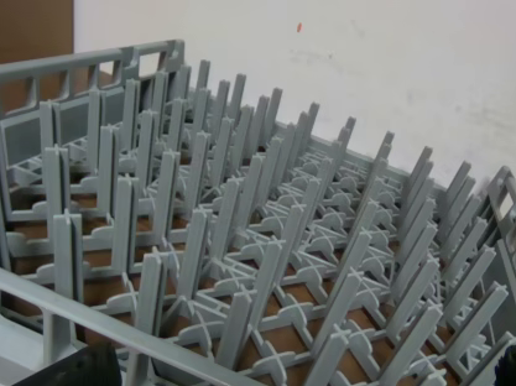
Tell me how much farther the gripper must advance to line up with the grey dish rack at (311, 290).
0.222m
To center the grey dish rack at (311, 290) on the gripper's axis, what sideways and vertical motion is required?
right: 0.001m / down: 0.137m
